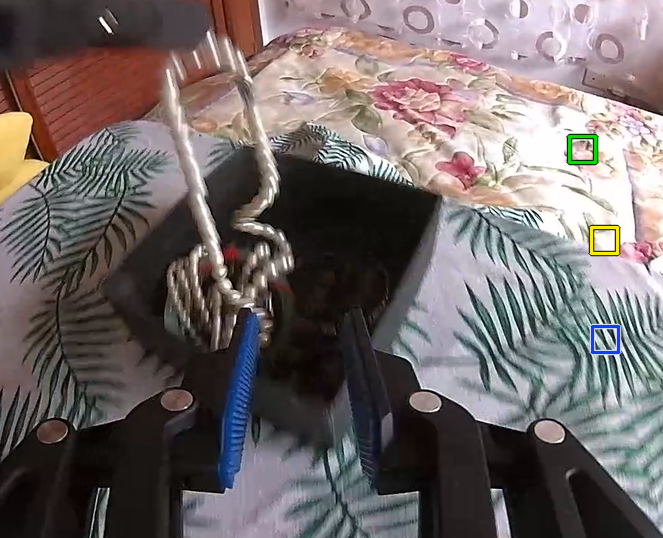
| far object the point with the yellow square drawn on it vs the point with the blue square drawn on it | The point with the yellow square drawn on it |
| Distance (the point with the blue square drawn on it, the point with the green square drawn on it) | 83.2 centimetres |
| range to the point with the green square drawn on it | 83.1 centimetres |
